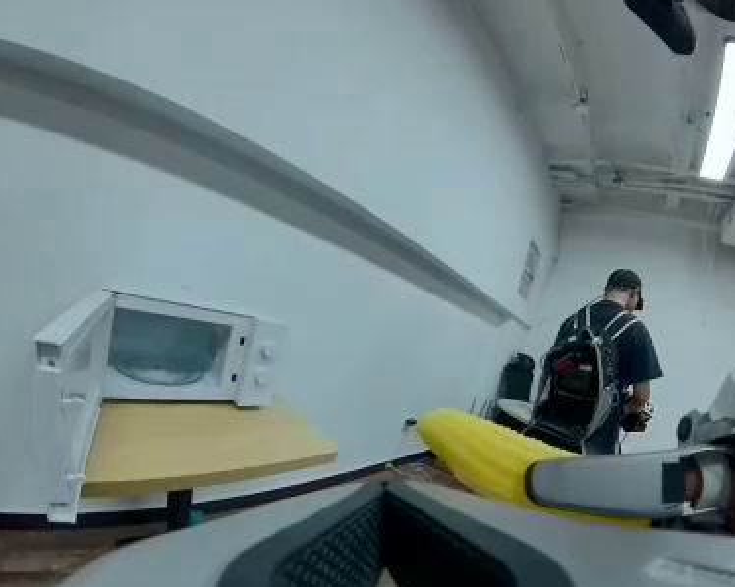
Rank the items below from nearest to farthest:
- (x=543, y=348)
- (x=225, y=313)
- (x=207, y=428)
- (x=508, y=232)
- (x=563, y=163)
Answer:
(x=207, y=428) → (x=225, y=313) → (x=508, y=232) → (x=563, y=163) → (x=543, y=348)

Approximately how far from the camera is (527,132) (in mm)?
2247

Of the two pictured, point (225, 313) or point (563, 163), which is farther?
point (563, 163)

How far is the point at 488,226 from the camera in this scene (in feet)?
6.50

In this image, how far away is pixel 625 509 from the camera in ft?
0.28

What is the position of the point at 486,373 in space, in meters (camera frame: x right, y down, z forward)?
(1.199, 0.787, 2.765)

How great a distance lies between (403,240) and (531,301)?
7.023 feet

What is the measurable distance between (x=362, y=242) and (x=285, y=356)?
644 millimetres

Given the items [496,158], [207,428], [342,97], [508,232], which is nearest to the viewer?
[207,428]

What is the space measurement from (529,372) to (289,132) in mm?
3145

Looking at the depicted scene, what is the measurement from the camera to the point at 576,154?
241.5 cm

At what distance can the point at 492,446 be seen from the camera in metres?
0.15

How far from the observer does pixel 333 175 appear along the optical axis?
42.75 inches

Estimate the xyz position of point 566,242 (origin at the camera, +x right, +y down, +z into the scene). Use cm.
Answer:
(236.5, -68.0, 318.2)

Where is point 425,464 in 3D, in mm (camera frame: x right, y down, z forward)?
(471, 1369, 2106)

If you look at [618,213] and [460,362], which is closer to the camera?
[460,362]

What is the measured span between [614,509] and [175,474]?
59.6 cm

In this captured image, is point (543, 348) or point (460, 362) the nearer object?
point (460, 362)

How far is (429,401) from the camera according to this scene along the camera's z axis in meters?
2.14

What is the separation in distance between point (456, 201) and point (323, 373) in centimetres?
121.1

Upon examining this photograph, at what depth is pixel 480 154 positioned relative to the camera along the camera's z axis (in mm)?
1779

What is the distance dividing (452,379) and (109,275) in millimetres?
2312

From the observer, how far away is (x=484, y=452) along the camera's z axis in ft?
0.50
